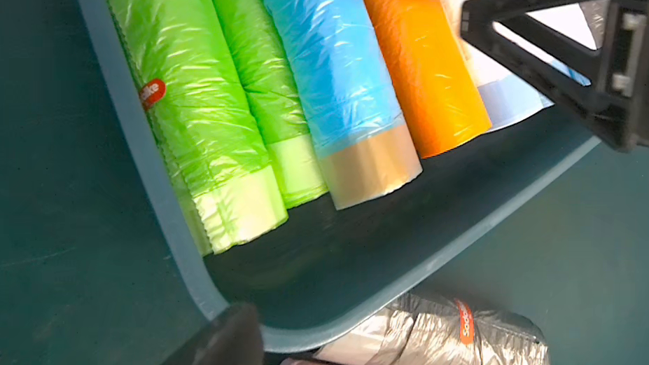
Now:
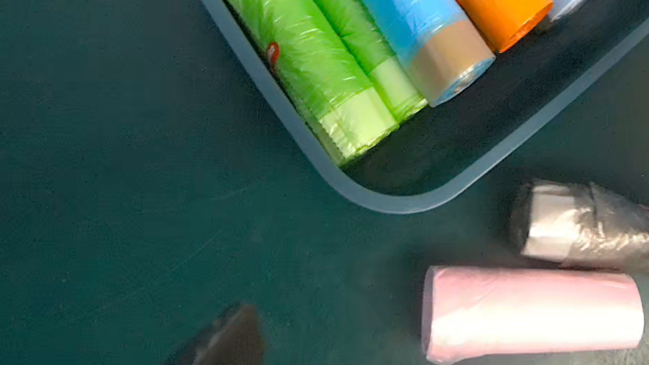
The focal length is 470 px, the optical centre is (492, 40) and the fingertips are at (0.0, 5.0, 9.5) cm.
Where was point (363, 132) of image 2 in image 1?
[246, 224]
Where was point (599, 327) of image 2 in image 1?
out of view
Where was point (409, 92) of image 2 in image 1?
[313, 183]
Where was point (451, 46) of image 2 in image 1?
[383, 154]
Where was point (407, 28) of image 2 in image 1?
[339, 119]
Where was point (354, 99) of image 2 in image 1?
[246, 179]
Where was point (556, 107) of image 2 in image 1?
[464, 242]
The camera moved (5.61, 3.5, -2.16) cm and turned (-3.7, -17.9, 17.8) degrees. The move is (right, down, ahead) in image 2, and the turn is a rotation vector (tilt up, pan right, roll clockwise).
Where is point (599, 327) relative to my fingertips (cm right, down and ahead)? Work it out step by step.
Same point in image 1: out of view, so can't triangulate
Depth by eye ≈ 26.7 cm
Right of the camera ≈ 6.1 cm
Down from the camera ≈ 15.2 cm
Offset = (right, down, depth) - fingertips = (6.1, 15.2, 26.7) - (0.0, 5.0, 9.5) = (6.1, 10.2, 17.2) cm
Between the fingers? no
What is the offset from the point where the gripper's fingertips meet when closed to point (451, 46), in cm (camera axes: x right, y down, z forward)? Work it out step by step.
Same point in image 1: (383, 154)
Lens distortion: small
With the camera's turn undone = (383, 154) rotated by (3.7, 17.9, -17.8) degrees = (564, 126)
Disparity in x = 564 - 451 = 113 px
Pixels from centre = 564 - 492 = 72 px
Depth = (focal length * move right - pixels from centre * move ahead) / disparity = (470 * 5.61 - 72 * (-2.16)) / 113 = (2636.7 - (-155.52)) / 113 = 2792.22 / 113 = 24.7 cm
Right of the camera = (x - centre x) * depth / focal length = (451 - 492) * 24.7 / 470 = -2.2 cm
Down from the camera = (y - centre y) * depth / focal length = (46 - 40) * 24.7 / 470 = 0.3 cm
Offset = (right, down, depth) - fingertips = (-2.2, 0.3, 24.7) - (0.0, 5.0, 9.5) = (-2.2, -4.7, 15.2) cm
Between the fingers? no
